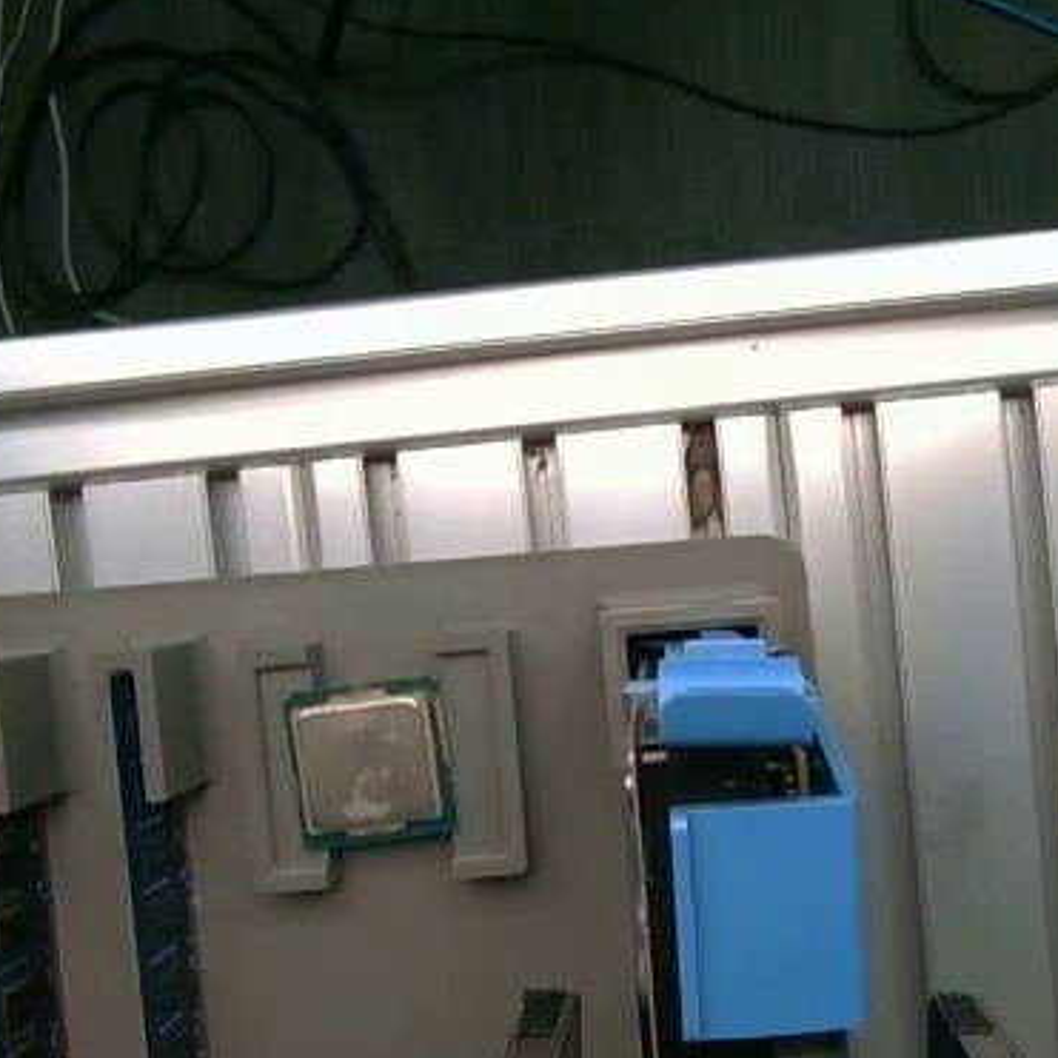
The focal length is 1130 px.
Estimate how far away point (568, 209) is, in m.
1.101
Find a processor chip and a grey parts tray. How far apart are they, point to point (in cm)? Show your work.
Processor chip: pixel (366, 742), depth ≈ 26.2 cm
Grey parts tray: pixel (360, 971), depth ≈ 27.7 cm
Gap across the image ≈ 5.8 cm
Depth gap = 27.7 - 26.2 = 1.5 cm
Straight-line distance = sqrt(gap across the image^2 + depth gap^2) = sqrt(5.8^2 + 1.5^2) = 6.0 cm
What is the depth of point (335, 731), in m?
0.262
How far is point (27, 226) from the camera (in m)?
1.122
